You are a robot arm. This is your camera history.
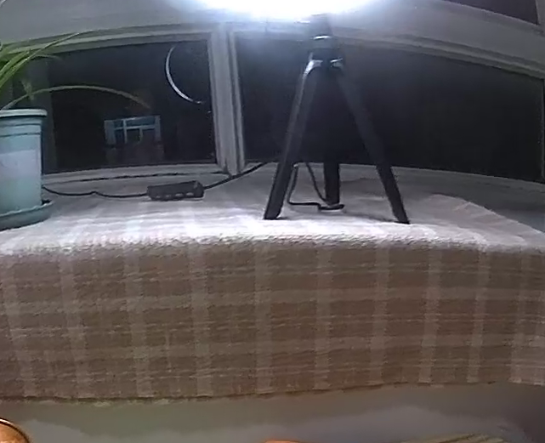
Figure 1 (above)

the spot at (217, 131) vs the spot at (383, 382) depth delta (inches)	29
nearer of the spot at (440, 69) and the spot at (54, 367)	spot at (54, 367)
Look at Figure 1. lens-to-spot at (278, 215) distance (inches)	18
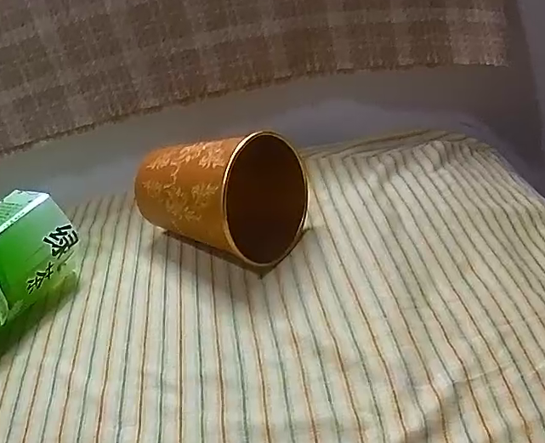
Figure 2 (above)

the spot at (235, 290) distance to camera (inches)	11
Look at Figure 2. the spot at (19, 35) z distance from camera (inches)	12
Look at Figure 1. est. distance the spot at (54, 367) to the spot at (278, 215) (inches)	9
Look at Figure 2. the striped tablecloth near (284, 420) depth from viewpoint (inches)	8
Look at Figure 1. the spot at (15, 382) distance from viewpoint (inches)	15
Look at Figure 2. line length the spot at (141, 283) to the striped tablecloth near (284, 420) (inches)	5
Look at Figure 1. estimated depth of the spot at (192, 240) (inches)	15
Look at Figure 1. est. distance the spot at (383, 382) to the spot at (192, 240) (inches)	8
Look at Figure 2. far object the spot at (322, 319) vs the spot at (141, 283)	spot at (141, 283)
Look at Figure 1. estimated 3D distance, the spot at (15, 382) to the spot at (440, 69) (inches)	48
